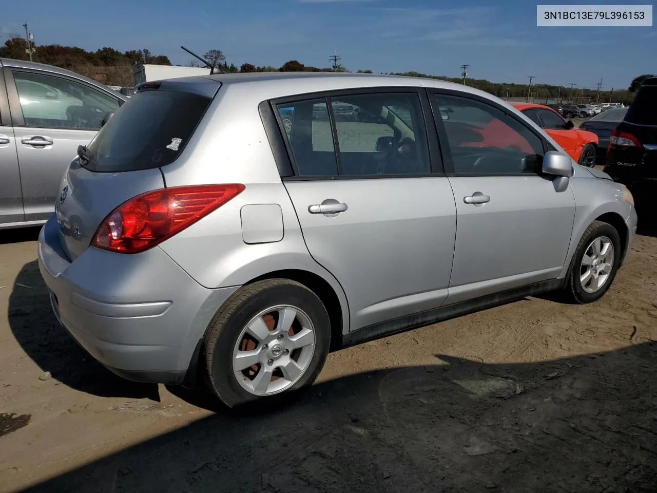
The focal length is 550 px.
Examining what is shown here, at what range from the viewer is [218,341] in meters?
2.57

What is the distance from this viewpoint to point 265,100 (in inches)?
109

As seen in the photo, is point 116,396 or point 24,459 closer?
point 24,459

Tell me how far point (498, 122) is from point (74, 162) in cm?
278

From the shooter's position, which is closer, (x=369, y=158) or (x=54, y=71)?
(x=369, y=158)

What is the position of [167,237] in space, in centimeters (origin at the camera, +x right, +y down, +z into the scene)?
(-71, -4, 241)

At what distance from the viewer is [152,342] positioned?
246cm

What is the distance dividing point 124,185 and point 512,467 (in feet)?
7.18

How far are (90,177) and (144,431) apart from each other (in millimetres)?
1318

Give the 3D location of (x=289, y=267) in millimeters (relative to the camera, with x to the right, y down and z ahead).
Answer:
(-190, 104, 2691)

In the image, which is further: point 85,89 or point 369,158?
point 85,89

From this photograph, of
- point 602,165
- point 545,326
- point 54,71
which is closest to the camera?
point 545,326

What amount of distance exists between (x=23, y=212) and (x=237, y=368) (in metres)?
3.86

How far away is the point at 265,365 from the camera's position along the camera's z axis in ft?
9.12

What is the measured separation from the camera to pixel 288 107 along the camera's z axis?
2842mm

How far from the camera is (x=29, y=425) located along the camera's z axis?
2750 mm

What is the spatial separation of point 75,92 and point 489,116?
441 centimetres

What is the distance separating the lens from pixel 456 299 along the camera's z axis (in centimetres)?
354

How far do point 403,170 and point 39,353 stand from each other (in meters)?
2.55

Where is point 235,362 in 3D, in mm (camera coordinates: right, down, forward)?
(-449, 561, 2660)

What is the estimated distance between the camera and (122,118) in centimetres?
314

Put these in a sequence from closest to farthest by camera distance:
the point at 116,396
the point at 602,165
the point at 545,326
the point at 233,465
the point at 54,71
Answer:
the point at 233,465, the point at 116,396, the point at 545,326, the point at 54,71, the point at 602,165

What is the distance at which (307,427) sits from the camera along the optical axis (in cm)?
278
